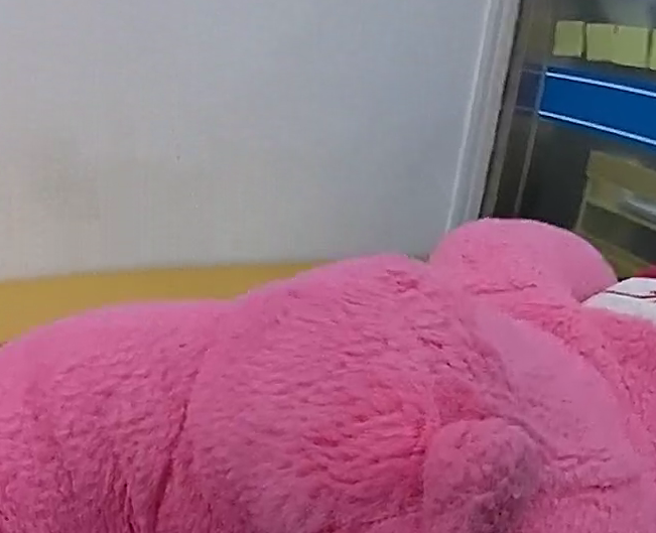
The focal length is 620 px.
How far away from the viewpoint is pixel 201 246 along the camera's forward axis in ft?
3.54

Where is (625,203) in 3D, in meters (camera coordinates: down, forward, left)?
(-0.131, 1.011, -0.519)

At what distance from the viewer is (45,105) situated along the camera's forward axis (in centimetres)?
89.7

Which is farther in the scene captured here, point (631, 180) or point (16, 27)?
point (631, 180)

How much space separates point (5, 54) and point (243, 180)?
1.539 ft

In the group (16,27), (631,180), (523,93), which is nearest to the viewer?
(16,27)

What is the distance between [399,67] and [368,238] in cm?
33.7

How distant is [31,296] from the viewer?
893mm

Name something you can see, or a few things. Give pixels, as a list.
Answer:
- big pink plush bear (249,463)

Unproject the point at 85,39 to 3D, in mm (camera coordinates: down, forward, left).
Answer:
(-372, 887, 385)

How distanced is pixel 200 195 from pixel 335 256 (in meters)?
0.29

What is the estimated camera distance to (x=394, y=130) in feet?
3.77

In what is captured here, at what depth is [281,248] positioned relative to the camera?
1.14 m

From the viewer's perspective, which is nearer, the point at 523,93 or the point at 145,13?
the point at 145,13

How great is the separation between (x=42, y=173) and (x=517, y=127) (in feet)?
2.94

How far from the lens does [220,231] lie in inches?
42.64

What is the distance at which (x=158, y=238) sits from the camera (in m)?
1.04

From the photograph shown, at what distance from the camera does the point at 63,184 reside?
3.113 feet
